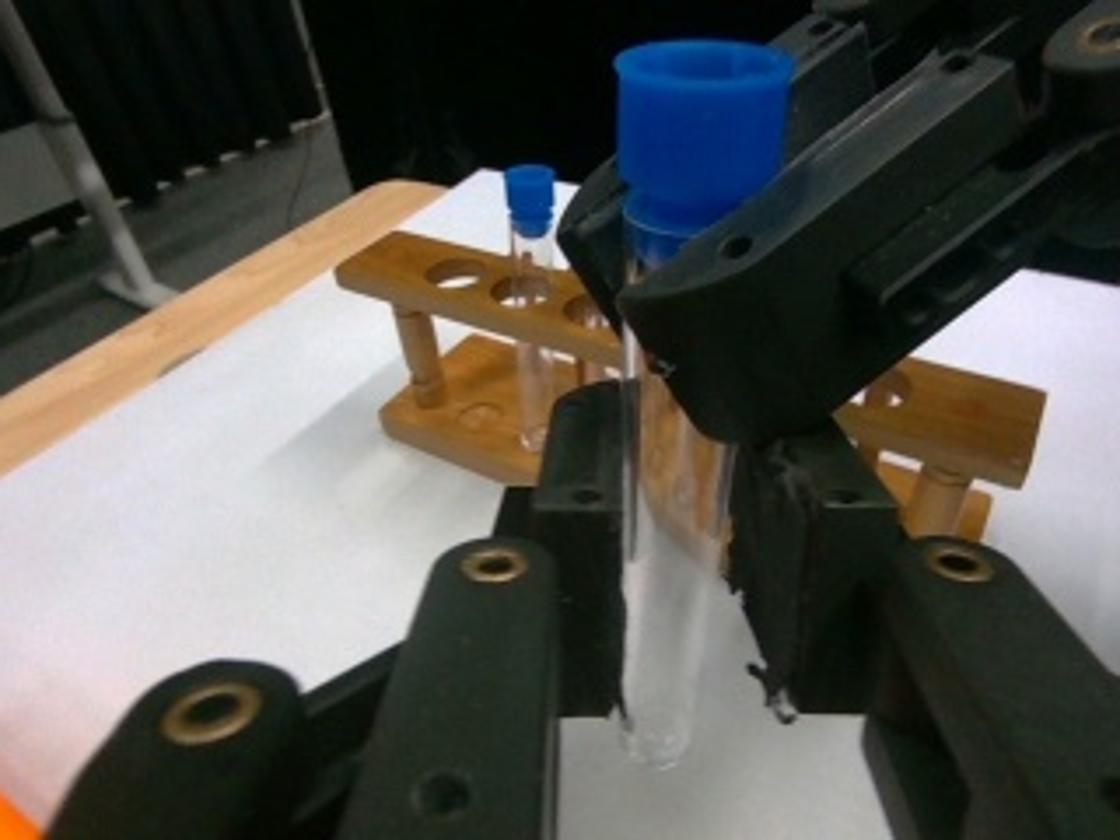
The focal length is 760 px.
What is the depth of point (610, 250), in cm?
8.6
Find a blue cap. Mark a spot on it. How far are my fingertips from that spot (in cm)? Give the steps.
Where the fingertips would meet: pixel (673, 471), depth ~ 11.4 cm
Blue cap: pixel (705, 89), depth ~ 5.5 cm
Forward = object depth - fingertip depth = 5.5 - 11.4 = -5.9 cm
Right of the fingertips ~ -0.3 cm
Down from the fingertips ~ -3.2 cm
Straight-line distance = sqrt(forward**2 + right**2 + down**2) = sqrt((-5.9)**2 + (-0.3)**2 + (-3.2)**2) = 6.7 cm
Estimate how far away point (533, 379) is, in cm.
29.6
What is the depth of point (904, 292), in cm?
6.7
